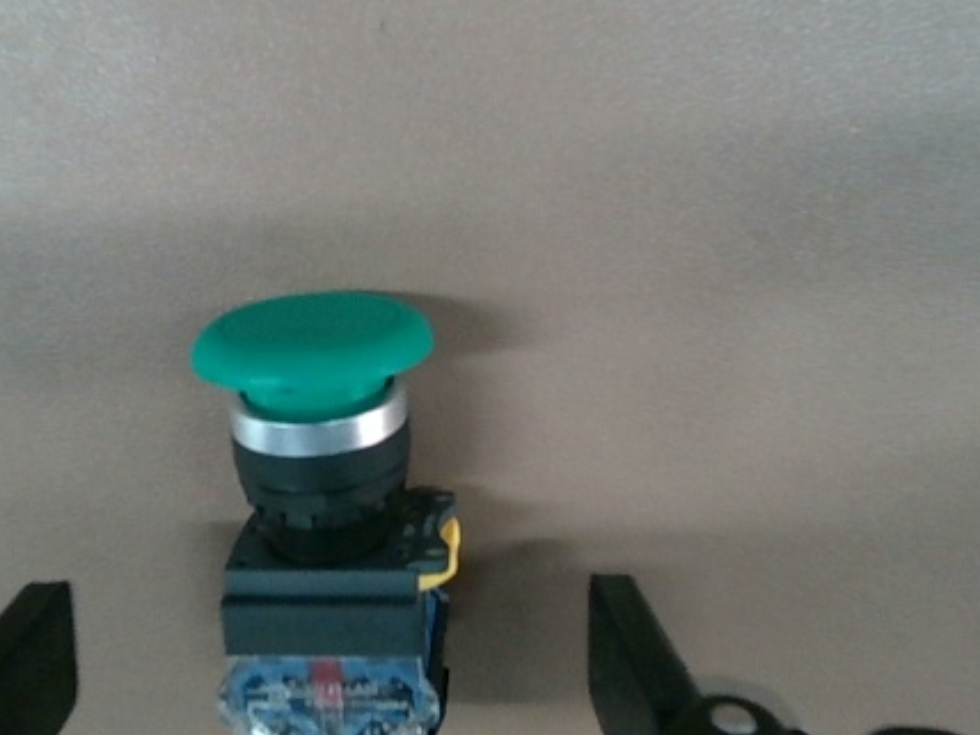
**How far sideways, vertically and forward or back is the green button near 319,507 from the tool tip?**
left 0.1 centimeters; up 2.6 centimeters; back 2.2 centimeters

